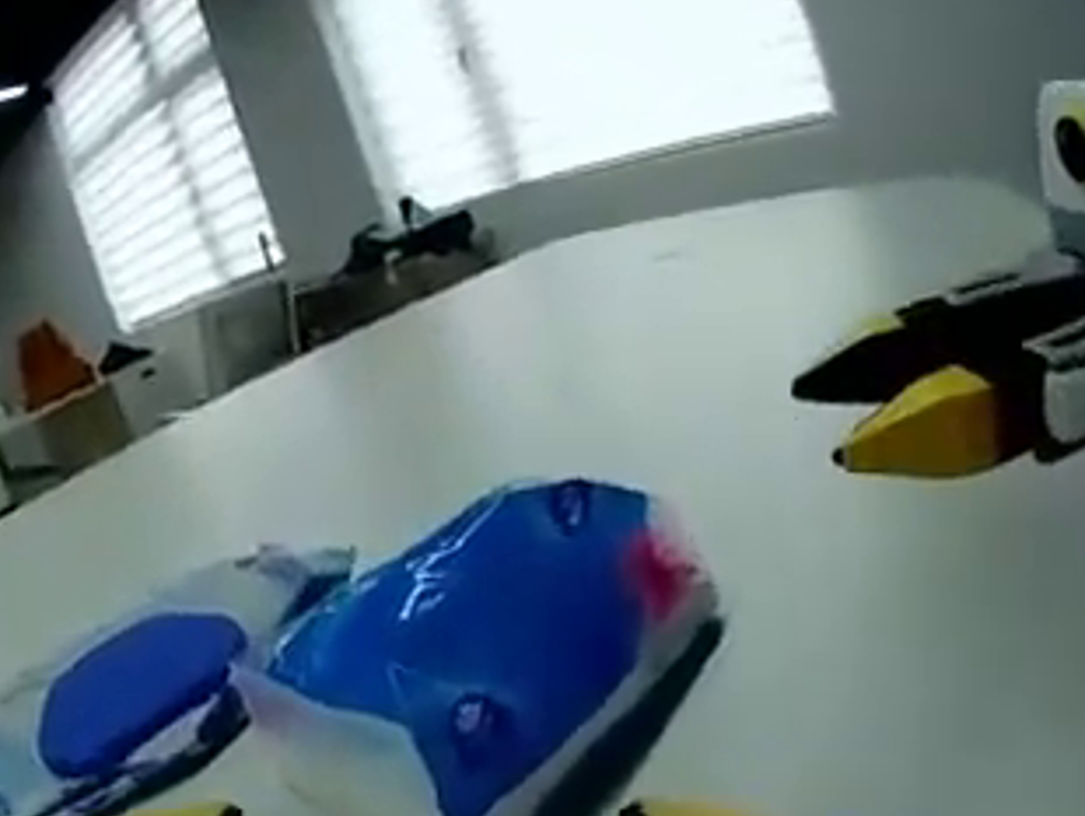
Do you know how wide the blue tissue pack at pixel 435,705 is? Answer in mm.
Answer: about 79 mm
Camera-to-blue tissue pack at pixel 435,705 range? Answer in mm.
Answer: about 173 mm
